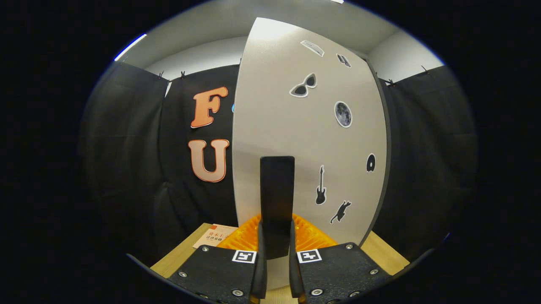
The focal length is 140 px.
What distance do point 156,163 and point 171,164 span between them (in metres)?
0.13

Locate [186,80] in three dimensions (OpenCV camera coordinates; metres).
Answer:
(-0.760, -0.763, 0.817)

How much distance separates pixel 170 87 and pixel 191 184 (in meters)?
1.00

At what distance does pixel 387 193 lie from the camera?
762mm

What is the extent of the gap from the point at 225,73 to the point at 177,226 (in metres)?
1.37

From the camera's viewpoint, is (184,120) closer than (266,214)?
No

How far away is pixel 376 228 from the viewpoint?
762mm

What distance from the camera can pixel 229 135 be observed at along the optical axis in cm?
77.1

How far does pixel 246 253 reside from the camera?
0.206 ft

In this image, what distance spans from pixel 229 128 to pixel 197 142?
0.800ft

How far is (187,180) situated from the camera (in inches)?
31.22

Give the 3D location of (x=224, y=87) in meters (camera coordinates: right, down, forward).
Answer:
(-0.345, -0.556, 0.793)

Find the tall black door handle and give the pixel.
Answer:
(277, 198)

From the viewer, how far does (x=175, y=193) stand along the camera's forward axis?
30.09 inches

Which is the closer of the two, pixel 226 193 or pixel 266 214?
pixel 266 214

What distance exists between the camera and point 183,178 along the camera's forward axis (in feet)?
2.60

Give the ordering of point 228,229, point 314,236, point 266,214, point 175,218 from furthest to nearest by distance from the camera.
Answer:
point 175,218 > point 228,229 > point 266,214 > point 314,236

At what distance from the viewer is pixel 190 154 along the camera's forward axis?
79.1 cm
